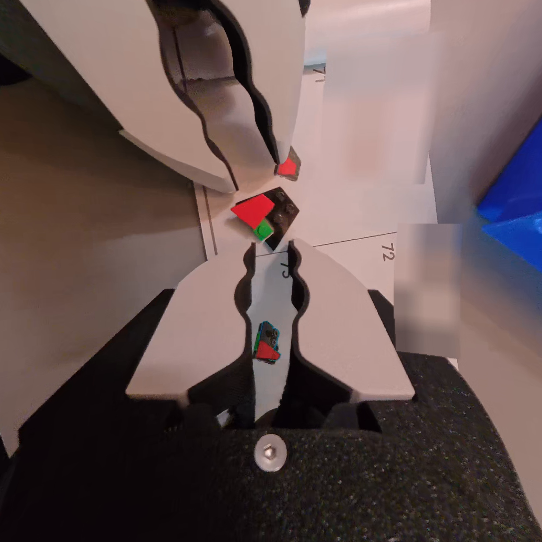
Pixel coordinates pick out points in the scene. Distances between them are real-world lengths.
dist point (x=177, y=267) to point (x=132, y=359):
8.3 cm
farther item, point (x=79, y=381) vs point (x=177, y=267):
point (x=177, y=267)
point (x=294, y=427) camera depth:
15.5 cm
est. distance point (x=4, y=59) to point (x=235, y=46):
12.0 cm
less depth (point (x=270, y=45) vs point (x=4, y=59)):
point (x=270, y=45)
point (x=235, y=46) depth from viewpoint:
9.5 cm
